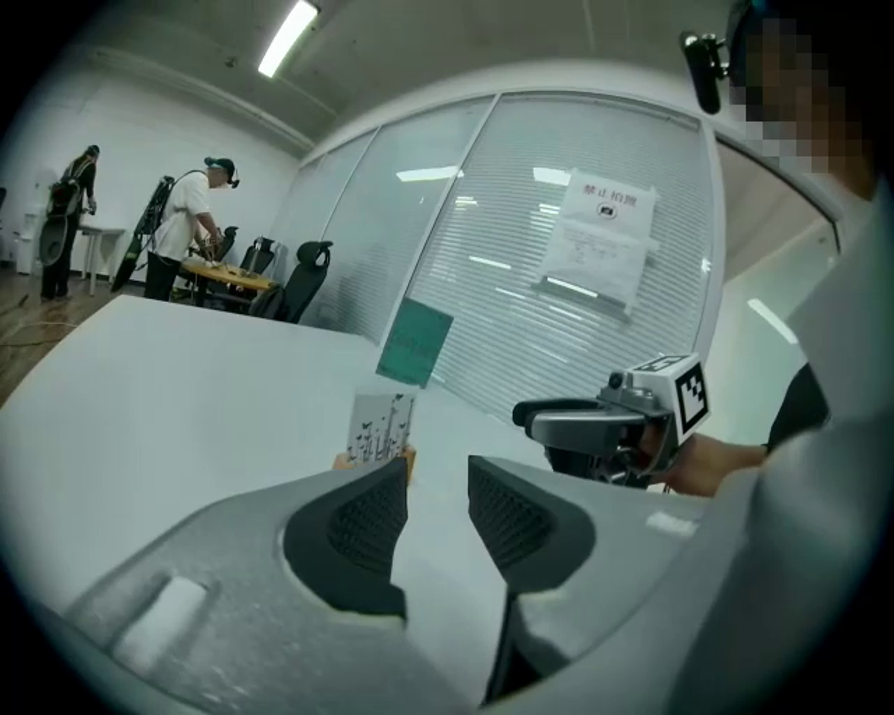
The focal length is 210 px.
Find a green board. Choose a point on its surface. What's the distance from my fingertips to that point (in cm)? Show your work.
Where the fingertips would meet: at (460, 451), depth ≈ 11.0 cm
Green board: at (421, 328), depth ≈ 63.7 cm
Ahead = object depth − fingertip depth = 63.7 − 11.0 = 52.7 cm
Right of the fingertips ≈ -8.4 cm
Down from the fingertips ≈ -13.4 cm
Total distance = √(ahead² + right² + down²) = √(52.7² + (-8.4)² + (-13.4)²) = 55.0 cm
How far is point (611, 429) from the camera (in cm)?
13.9
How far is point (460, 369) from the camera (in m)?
0.793
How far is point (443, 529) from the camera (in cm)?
22.0
